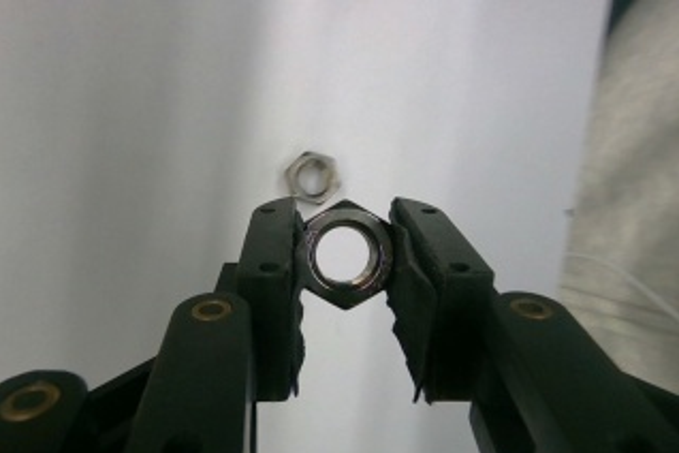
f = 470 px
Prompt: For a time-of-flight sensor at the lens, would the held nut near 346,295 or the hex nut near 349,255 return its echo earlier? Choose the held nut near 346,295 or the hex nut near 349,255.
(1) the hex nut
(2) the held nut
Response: 2

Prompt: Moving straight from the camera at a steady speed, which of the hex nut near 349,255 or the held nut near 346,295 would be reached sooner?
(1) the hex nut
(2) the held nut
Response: 2

